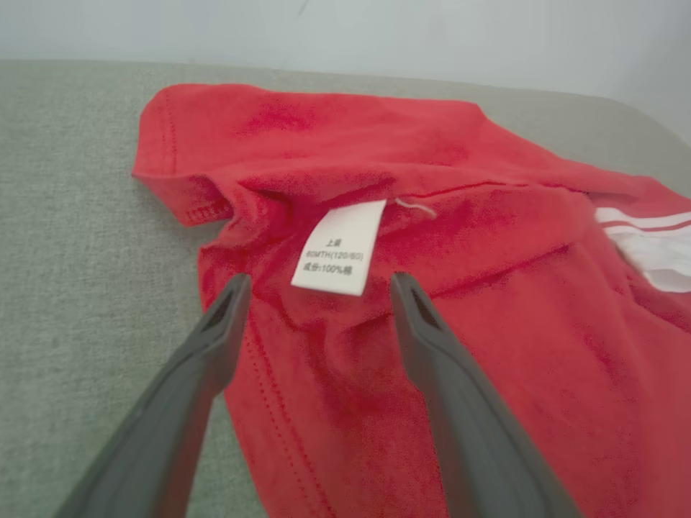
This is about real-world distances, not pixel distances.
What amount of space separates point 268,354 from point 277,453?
0.111 ft

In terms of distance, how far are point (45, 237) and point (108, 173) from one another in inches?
1.78

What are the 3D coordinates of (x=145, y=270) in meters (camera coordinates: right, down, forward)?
(-0.080, 0.005, 0.134)

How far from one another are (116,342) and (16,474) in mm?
46

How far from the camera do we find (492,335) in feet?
0.502

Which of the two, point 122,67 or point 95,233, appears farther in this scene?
point 122,67

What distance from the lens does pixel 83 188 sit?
14.9cm

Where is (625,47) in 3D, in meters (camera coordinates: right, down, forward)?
(0.438, -0.331, 0.569)

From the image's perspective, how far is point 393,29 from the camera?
0.438 metres

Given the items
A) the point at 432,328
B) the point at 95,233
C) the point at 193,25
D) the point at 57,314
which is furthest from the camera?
the point at 193,25

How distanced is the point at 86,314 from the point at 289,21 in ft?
1.305

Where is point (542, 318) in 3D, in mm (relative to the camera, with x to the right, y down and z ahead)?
(88, 27, 161)

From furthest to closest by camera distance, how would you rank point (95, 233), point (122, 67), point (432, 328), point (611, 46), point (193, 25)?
point (611, 46) > point (193, 25) > point (122, 67) > point (95, 233) > point (432, 328)

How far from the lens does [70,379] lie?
0.340 ft

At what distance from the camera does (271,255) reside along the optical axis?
0.147 m

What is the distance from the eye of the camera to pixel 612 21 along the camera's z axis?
0.525 m

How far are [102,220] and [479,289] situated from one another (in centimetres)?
17.1

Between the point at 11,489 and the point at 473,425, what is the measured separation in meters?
0.124

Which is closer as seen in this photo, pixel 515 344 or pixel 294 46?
pixel 515 344

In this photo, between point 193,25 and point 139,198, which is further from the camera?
point 193,25

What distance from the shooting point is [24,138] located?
0.523 feet

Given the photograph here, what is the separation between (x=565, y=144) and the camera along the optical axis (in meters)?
0.339

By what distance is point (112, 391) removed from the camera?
4.16 inches
